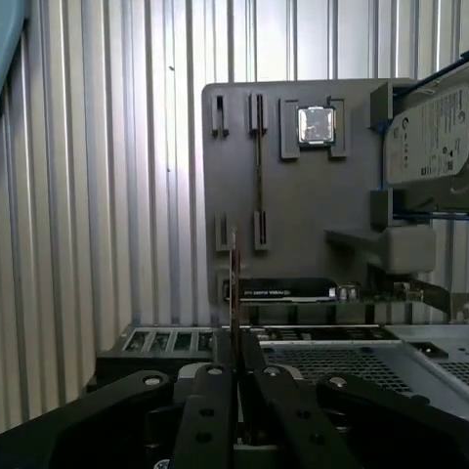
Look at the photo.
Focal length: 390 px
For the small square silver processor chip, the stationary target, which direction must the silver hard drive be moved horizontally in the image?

Left.

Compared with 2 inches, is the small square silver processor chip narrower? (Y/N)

Y.

